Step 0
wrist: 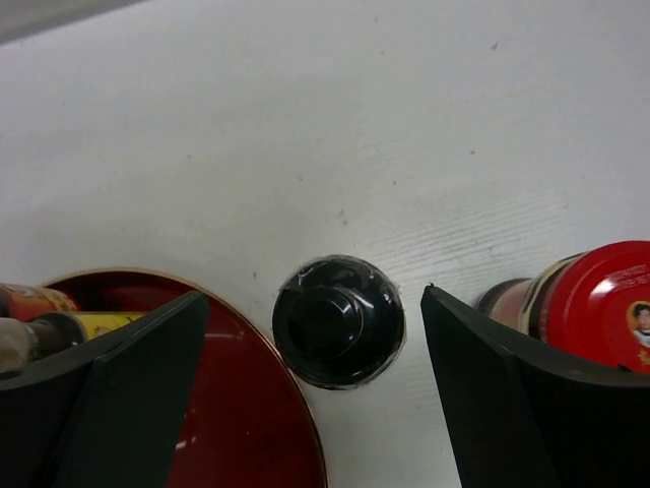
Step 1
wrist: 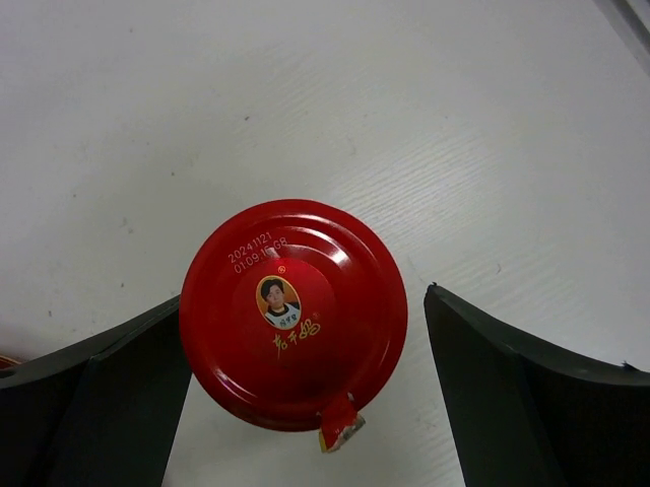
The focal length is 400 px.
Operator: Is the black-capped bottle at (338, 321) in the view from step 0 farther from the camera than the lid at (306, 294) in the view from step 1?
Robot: Yep
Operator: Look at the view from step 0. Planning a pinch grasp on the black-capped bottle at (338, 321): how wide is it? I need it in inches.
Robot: 2.3 inches
